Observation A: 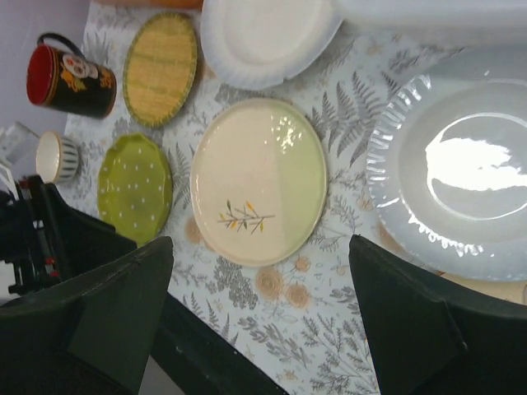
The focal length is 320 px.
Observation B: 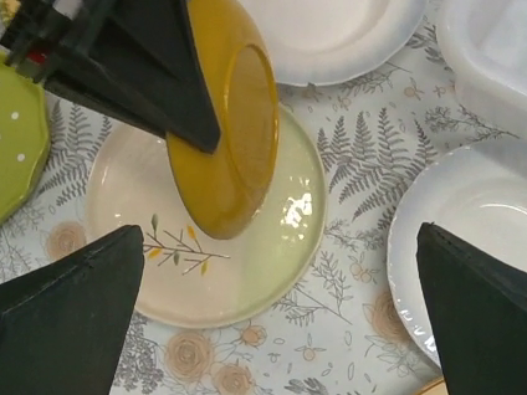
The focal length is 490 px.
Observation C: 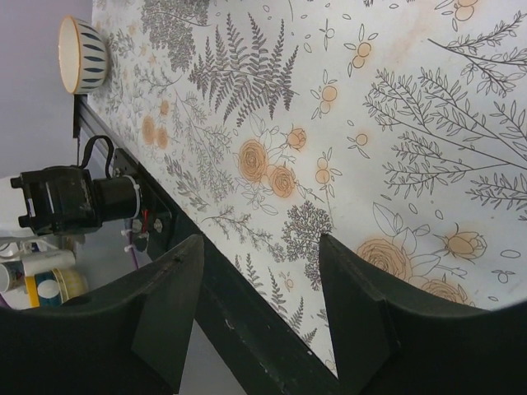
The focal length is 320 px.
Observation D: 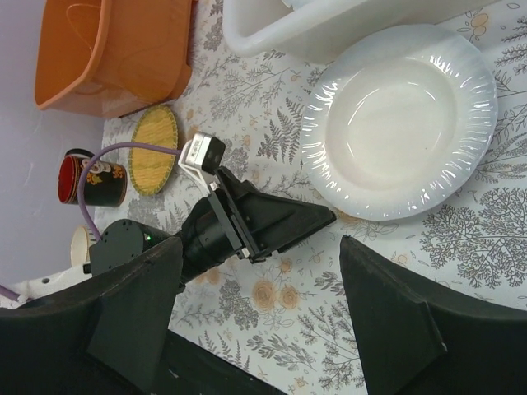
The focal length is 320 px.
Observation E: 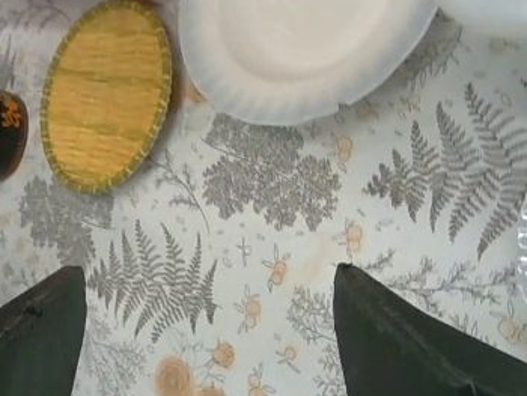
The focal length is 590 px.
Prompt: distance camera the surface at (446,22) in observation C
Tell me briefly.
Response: Estimated at 6.9in.

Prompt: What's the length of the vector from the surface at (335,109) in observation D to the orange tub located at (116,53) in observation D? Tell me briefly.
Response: Looks like 13.8in.

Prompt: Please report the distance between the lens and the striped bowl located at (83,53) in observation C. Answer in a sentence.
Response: It's about 18.3in away.

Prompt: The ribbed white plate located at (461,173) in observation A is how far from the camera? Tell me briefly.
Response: Approximately 11.0in.

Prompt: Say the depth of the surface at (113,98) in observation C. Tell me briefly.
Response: About 20.6in.

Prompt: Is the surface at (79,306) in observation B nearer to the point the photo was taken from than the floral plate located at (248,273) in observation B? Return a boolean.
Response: True

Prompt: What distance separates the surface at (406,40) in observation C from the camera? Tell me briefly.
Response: 7.6in from the camera.

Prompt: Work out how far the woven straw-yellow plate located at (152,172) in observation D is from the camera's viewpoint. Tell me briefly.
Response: Looks like 25.0in.

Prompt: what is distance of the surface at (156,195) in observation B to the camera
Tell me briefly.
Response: Around 16.8in.

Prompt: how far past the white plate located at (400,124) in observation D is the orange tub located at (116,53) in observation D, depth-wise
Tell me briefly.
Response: Roughly 6.4in farther from the camera.

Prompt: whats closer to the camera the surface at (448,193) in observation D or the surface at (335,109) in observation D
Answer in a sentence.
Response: The nearer one is the surface at (448,193) in observation D.

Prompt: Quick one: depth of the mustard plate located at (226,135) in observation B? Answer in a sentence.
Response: I'd estimate 9.9in.

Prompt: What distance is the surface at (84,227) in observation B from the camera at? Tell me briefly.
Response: Roughly 17.2in.

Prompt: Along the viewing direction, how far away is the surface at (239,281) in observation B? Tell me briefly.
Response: Close to 16.1in.

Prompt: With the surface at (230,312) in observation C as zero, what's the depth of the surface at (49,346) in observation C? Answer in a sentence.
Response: I'd say -12.2in.

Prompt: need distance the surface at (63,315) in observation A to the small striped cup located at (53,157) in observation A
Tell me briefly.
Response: Straight line: 27.1in.

